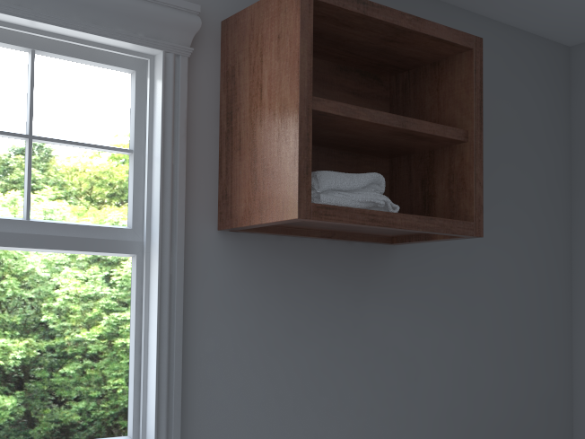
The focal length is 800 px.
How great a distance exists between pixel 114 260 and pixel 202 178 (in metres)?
12.5

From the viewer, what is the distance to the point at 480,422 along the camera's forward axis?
105 inches

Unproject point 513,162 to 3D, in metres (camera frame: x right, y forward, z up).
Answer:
(0.80, 2.89, 0.21)

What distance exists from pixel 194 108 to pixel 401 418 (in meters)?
1.14

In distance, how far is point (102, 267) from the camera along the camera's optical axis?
1413cm

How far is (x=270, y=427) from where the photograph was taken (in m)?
2.16

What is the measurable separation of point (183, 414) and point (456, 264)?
3.64 feet

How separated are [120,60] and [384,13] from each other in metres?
0.68

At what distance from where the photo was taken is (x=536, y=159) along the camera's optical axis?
297cm

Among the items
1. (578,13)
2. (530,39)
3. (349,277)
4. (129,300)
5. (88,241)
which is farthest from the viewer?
(129,300)

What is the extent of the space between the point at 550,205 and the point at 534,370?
2.05ft

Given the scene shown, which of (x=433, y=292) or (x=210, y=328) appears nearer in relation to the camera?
(x=210, y=328)

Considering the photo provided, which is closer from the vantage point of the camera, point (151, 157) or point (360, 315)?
point (151, 157)

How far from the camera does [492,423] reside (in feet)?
8.87

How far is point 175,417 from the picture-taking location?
196cm

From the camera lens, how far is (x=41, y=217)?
555 inches

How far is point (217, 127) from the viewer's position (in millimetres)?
2149

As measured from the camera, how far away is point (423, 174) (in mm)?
2368

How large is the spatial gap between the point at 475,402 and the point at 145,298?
1267 millimetres

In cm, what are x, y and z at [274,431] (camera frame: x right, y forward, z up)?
(-5, 217, -58)

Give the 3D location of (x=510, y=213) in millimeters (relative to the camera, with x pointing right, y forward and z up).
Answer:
(785, 2855, 22)

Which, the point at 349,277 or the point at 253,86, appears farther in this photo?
the point at 349,277

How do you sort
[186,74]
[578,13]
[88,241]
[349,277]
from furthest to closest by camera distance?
[578,13] > [349,277] > [186,74] > [88,241]
